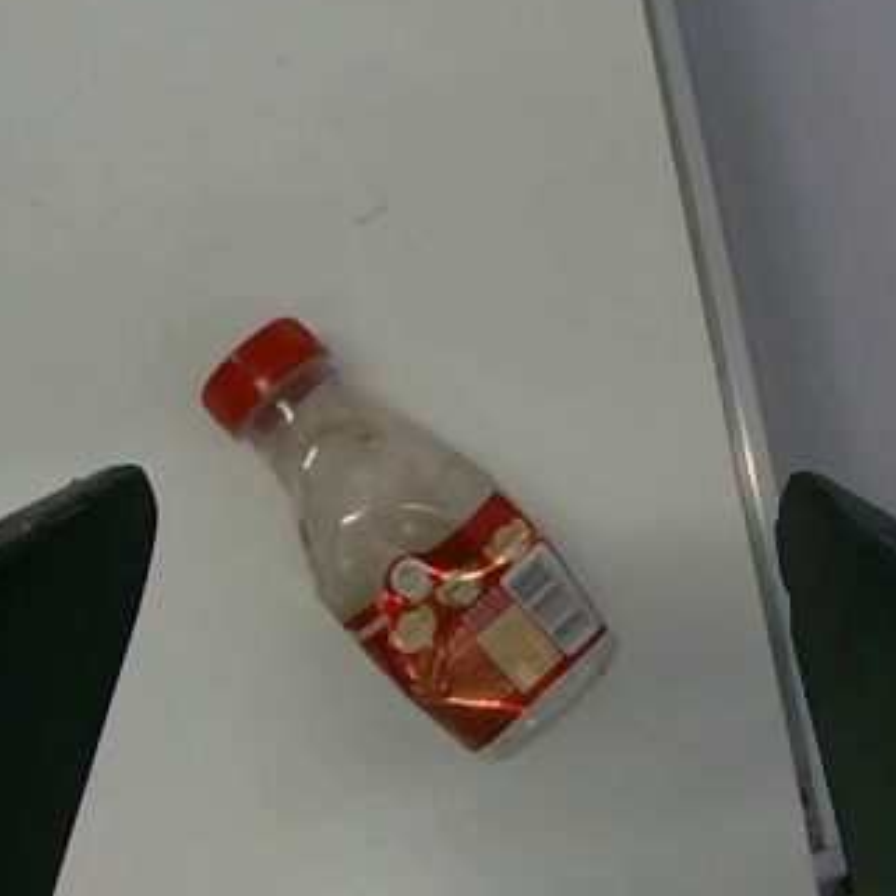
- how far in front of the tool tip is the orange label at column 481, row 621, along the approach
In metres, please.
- Approx. 0.067 m.
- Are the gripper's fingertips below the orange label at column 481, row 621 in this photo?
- No.
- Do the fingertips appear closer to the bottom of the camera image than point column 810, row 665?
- No.
